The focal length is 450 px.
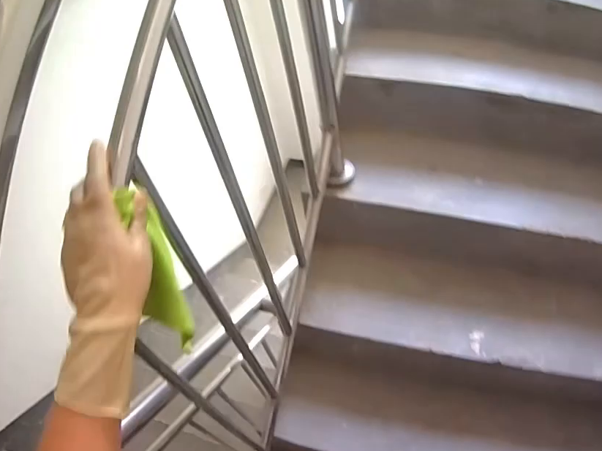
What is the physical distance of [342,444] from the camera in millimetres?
1037

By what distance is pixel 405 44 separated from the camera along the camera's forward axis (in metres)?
1.17

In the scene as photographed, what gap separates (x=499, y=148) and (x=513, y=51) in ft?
1.17

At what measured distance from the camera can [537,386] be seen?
2.995ft

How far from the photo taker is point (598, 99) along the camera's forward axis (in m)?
0.90

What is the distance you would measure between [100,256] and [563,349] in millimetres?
1005

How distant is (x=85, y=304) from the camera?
12.64 inches

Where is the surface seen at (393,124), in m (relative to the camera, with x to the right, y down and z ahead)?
(0.230, -0.250, 1.077)

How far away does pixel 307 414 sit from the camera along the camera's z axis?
3.582 ft

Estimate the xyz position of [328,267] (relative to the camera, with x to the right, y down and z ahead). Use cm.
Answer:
(6.9, 10.4, 111.3)

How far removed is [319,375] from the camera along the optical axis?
1.10 metres

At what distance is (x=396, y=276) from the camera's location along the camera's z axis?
3.448ft

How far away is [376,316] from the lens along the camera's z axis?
3.449ft

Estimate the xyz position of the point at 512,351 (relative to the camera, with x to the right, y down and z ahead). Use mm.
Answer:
(496, 288, 935)
